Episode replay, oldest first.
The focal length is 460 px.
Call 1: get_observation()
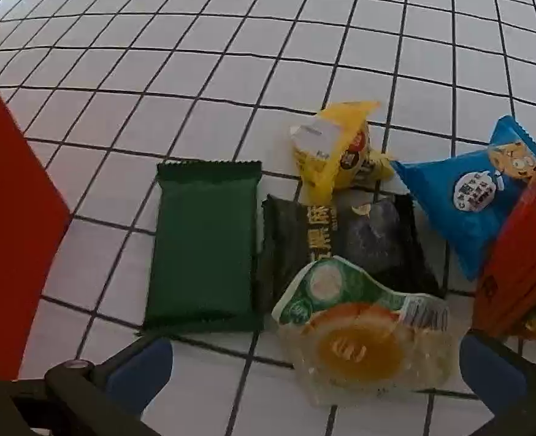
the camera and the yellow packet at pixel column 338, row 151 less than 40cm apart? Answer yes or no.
yes
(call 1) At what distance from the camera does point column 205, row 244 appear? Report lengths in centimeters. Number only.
20.2
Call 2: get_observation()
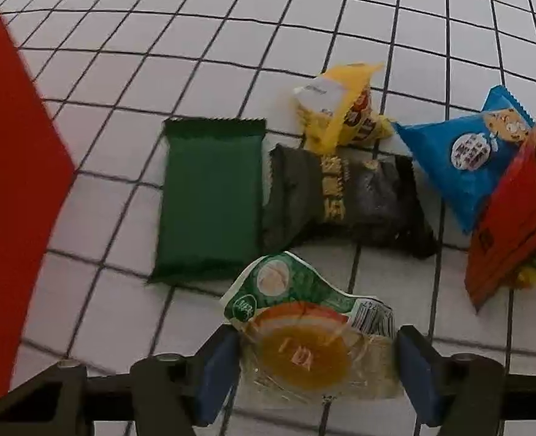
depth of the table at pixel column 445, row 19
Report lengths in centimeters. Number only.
29.1
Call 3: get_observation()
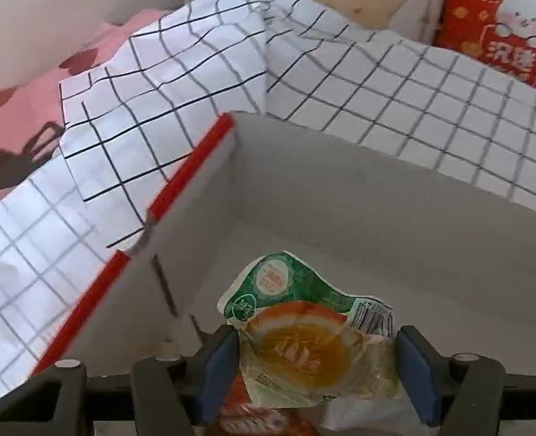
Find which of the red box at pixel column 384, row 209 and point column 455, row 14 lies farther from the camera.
point column 455, row 14
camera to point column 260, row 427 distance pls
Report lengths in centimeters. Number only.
22.3
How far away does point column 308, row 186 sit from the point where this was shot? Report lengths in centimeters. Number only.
30.8
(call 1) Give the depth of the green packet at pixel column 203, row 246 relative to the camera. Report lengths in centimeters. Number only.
20.2
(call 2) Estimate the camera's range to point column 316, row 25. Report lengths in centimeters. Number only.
28.5
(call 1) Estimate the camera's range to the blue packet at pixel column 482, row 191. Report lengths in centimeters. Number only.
17.4
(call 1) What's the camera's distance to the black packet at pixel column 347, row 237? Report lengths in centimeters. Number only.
17.4
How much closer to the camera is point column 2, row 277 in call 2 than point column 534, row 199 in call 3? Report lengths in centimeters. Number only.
20.7
